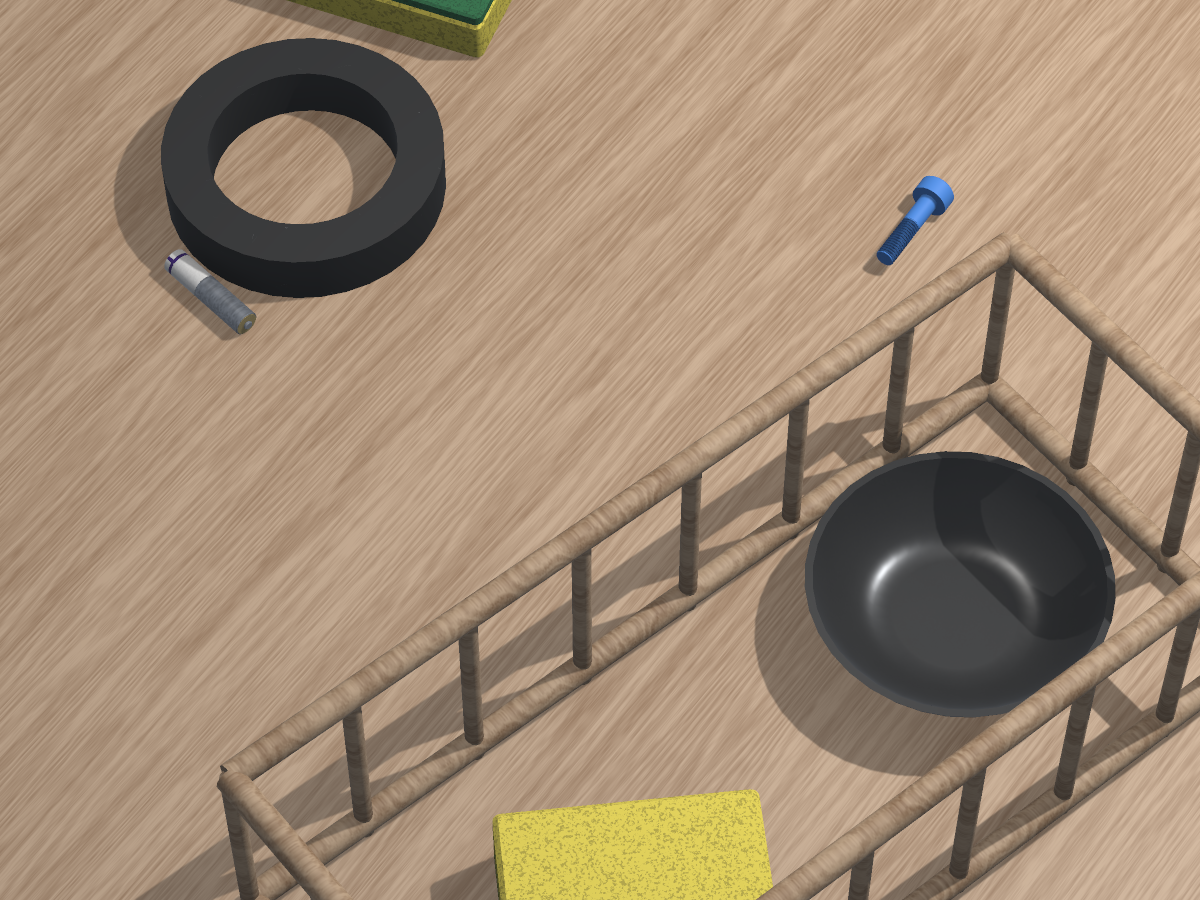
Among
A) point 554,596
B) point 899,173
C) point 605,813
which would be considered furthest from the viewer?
point 899,173

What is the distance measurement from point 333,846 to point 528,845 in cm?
7.4

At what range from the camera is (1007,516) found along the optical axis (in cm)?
142.8

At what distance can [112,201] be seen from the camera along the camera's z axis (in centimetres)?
152.5

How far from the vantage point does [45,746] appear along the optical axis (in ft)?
4.554

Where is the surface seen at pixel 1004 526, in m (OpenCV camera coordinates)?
(0.153, 0.029, 1.428)

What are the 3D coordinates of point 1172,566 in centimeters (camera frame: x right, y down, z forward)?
(21.5, 4.4, 141.8)

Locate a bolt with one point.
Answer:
(926,205)

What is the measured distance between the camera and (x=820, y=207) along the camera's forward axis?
4.998 feet

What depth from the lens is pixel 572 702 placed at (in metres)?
1.398

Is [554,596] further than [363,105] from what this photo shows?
No

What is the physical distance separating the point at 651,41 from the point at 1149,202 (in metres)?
0.217

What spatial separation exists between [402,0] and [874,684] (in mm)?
371

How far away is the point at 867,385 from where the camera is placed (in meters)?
1.476

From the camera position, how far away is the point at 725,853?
4.355 ft

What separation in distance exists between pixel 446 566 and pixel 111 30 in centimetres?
30.0

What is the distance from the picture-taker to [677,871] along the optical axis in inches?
52.11

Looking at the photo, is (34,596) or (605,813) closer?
(605,813)
